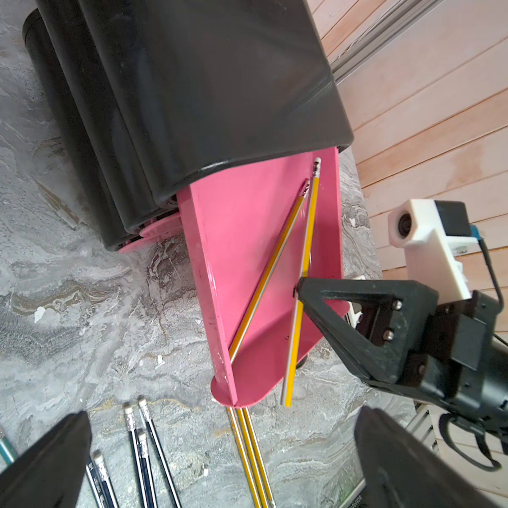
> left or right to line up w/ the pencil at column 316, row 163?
right
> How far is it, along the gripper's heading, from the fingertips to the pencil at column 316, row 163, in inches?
8.3
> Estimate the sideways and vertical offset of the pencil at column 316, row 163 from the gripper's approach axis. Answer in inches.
3.4 to the right and 1.7 up
